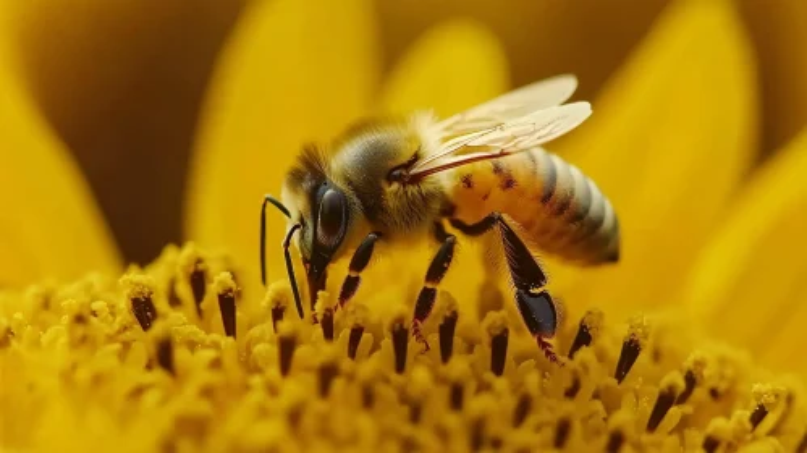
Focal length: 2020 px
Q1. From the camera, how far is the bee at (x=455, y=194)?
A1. The depth is 3.0 in.

